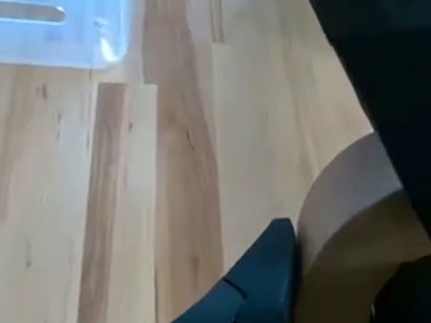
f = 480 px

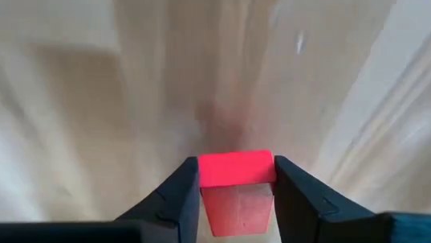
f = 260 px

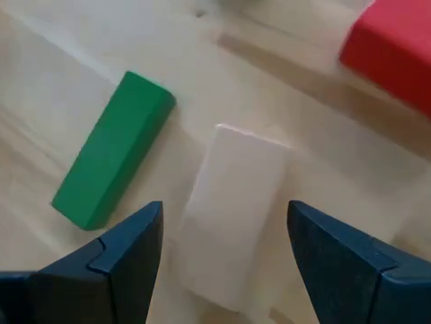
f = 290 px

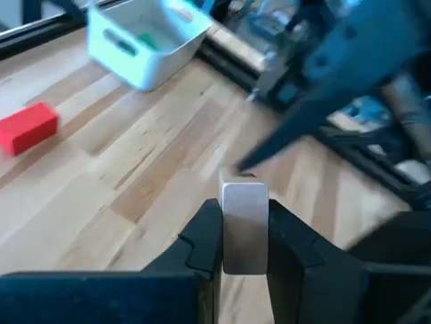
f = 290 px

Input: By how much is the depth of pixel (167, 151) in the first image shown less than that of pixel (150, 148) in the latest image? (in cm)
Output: 6 centimetres
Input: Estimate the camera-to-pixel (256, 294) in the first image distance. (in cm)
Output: approximately 7 centimetres
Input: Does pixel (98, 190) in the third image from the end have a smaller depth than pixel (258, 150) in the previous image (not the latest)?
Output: no
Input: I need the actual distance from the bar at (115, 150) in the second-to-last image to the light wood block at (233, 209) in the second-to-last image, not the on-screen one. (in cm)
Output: approximately 7 centimetres
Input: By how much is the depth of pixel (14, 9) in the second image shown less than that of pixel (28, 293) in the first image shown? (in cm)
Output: 21 centimetres
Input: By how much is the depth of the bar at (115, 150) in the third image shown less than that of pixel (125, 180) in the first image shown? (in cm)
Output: 21 centimetres
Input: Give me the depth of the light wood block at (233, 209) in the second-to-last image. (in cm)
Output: approximately 11 centimetres
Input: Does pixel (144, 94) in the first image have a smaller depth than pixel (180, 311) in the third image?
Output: no
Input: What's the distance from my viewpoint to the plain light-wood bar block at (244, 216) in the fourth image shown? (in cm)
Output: approximately 9 centimetres
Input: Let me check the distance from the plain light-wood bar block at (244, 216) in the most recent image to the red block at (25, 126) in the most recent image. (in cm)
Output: approximately 32 centimetres
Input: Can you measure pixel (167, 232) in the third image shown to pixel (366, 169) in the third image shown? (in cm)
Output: approximately 9 centimetres
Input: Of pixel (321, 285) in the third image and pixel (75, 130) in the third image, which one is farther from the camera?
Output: pixel (75, 130) in the third image
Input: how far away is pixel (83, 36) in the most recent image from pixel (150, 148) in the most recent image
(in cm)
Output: approximately 24 centimetres
